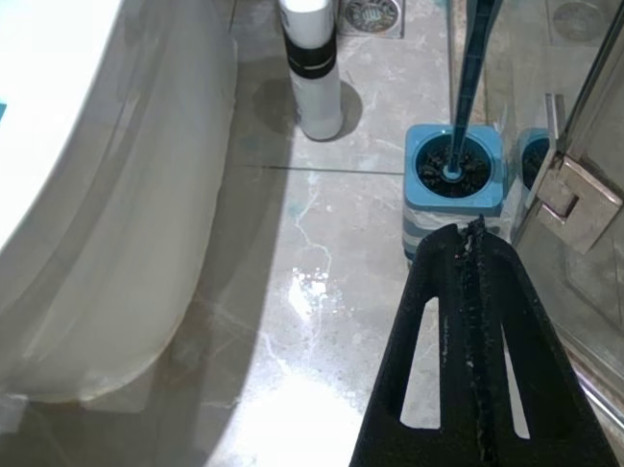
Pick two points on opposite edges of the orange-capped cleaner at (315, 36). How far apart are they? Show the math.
Actual size ~ 5.8 cm
Edges: (284, 40), (335, 34)
Size in the image = sqrt((335 - 284)**2 + (40 - 34)**2) = 51 px
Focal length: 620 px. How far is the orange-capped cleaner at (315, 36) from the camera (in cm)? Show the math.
Distance from the camera = focal length * actual size / size in the image = 620 * 5.8 / 51 = 70.5 cm
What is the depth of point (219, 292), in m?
0.751
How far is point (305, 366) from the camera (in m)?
0.721
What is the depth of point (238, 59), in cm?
88.8
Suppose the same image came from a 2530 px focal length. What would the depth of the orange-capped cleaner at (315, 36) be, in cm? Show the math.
Distance from the camera = focal length * actual size / size in the image = 2530 * 5.8 / 51 = 287.7 cm
